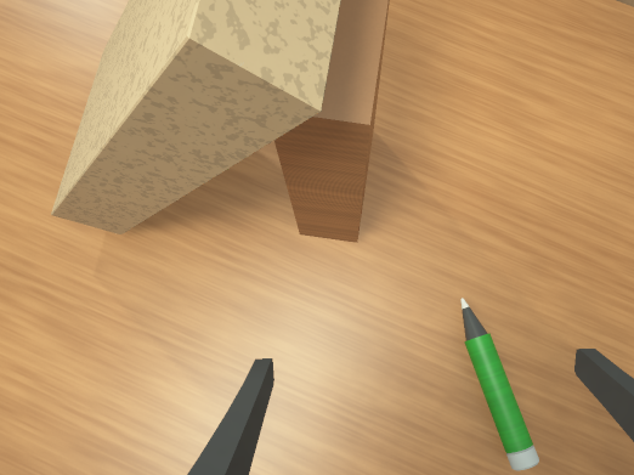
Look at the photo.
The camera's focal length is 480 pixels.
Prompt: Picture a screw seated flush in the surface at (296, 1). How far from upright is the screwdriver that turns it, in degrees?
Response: 38

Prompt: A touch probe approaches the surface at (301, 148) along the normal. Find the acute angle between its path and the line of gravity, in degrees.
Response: 90

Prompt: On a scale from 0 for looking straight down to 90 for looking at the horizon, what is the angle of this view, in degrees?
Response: 18

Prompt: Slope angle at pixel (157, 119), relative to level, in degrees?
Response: 90

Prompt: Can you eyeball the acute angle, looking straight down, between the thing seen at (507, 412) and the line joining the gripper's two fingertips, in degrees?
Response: 74

